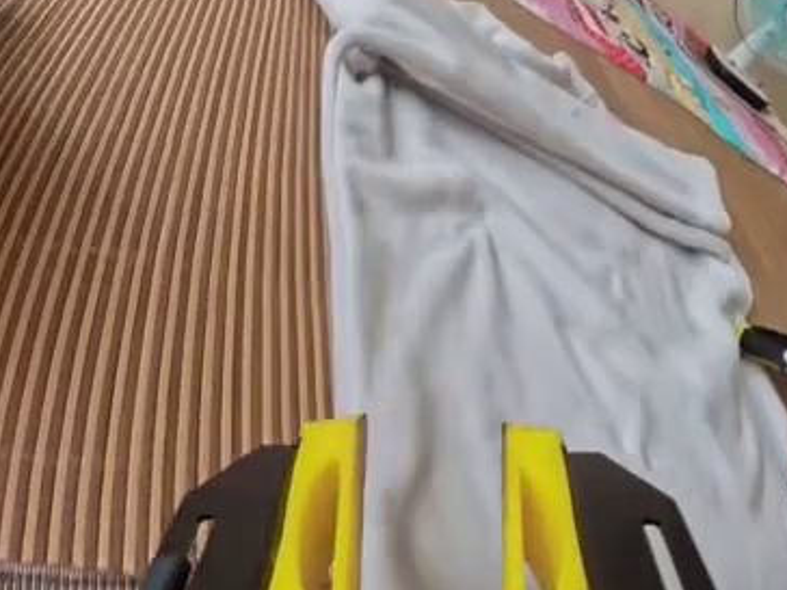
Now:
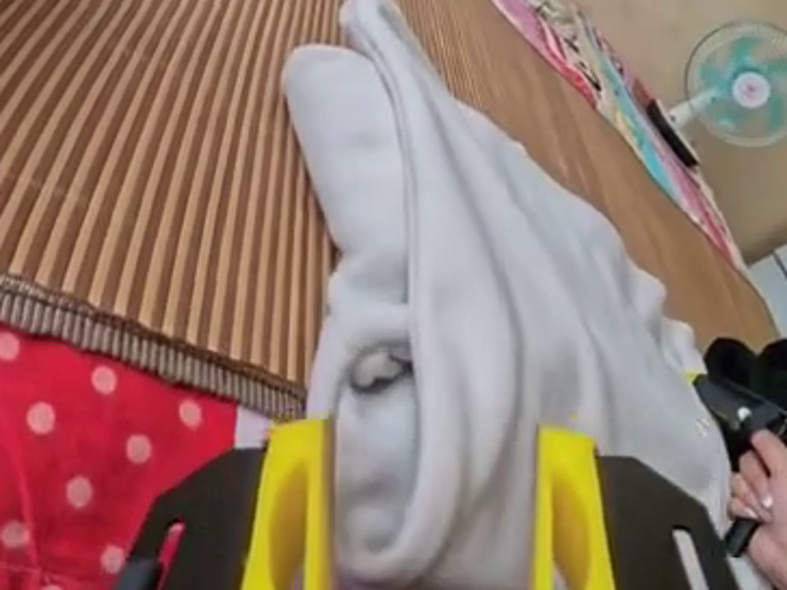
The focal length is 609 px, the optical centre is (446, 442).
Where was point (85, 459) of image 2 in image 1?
out of view
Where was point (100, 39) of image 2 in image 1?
[82, 236]
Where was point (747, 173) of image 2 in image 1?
out of view
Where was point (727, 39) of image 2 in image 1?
out of view
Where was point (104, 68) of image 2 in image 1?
[93, 271]
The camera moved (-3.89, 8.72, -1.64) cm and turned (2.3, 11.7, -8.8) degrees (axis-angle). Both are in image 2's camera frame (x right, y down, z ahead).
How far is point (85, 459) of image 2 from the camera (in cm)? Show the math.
Same point in image 1: out of view, so can't triangulate
Estimated depth ~ 20.0 cm
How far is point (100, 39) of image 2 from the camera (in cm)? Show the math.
Same point in image 1: (82, 236)
Lens distortion: too large to triangulate
Estimated depth ~ 25.5 cm
